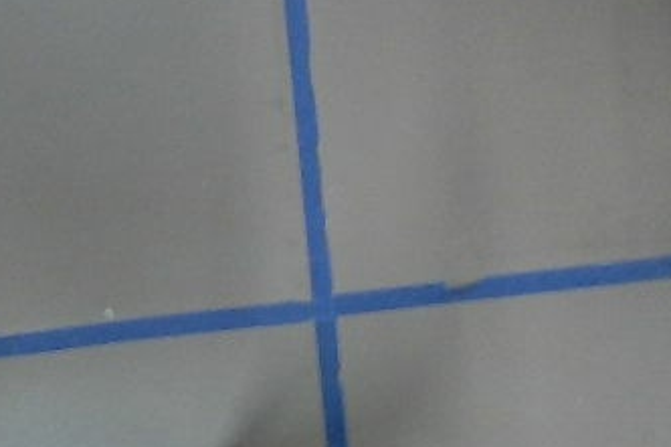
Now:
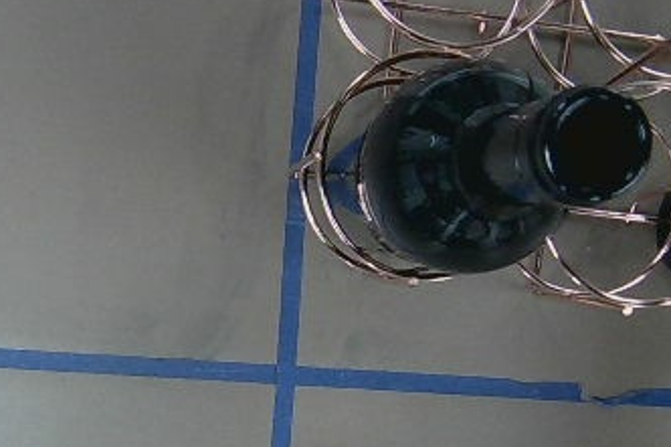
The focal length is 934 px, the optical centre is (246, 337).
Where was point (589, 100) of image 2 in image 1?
out of view
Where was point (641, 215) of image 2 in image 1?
out of view
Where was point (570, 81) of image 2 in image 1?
out of view
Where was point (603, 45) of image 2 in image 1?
out of view
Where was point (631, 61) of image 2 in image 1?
out of view
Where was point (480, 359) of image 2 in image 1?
out of view
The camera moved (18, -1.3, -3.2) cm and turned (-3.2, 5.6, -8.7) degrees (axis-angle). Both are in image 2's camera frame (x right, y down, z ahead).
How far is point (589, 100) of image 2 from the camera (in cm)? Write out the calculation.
In image 1: out of view, so can't triangulate
Depth by eye: about 21.5 cm
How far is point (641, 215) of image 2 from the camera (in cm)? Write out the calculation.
In image 1: out of view, so can't triangulate
Depth by eye: about 46.8 cm
